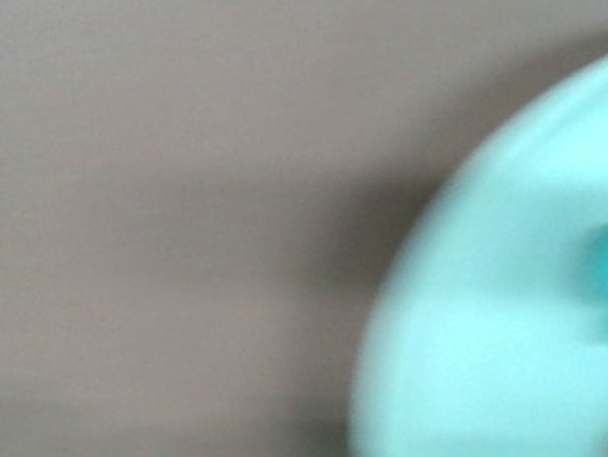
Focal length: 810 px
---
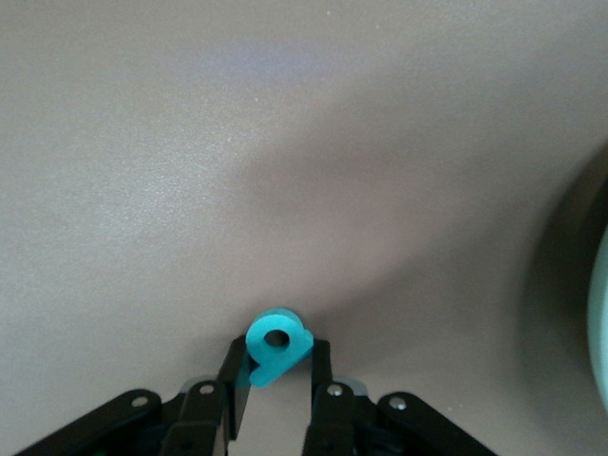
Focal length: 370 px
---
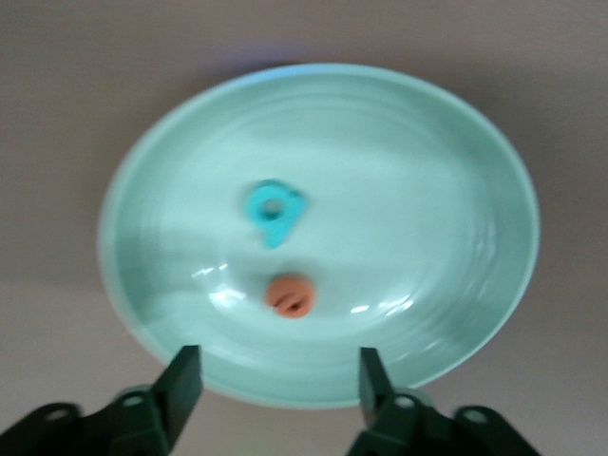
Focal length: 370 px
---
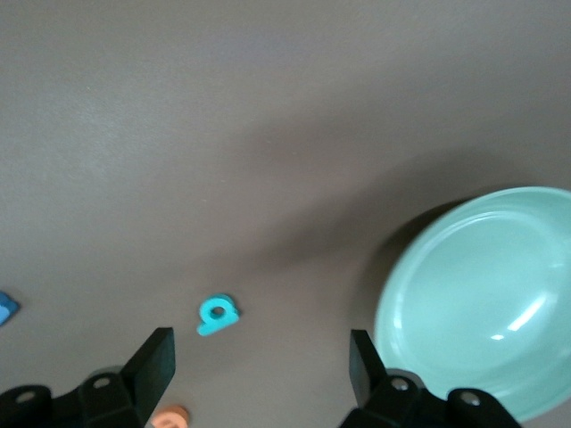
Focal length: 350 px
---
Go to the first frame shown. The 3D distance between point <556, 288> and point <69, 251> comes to 13 centimetres.
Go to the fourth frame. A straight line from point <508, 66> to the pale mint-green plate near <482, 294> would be 17 centimetres long.
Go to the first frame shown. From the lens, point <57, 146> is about 21 centimetres away.
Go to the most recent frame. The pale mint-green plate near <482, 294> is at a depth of 27 centimetres.
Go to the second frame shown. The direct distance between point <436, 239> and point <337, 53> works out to 8 centimetres.
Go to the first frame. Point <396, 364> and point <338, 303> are 3 centimetres apart.
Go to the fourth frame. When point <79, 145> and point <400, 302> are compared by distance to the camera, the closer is point <79, 145>.
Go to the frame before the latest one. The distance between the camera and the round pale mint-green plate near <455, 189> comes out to 17 centimetres.
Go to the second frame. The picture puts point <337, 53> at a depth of 14 centimetres.
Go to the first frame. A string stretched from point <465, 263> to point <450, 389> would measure 4 centimetres.
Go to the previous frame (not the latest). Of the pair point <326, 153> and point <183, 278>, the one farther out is point <183, 278>.
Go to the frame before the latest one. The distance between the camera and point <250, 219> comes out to 18 centimetres.
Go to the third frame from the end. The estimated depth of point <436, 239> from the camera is 15 centimetres.
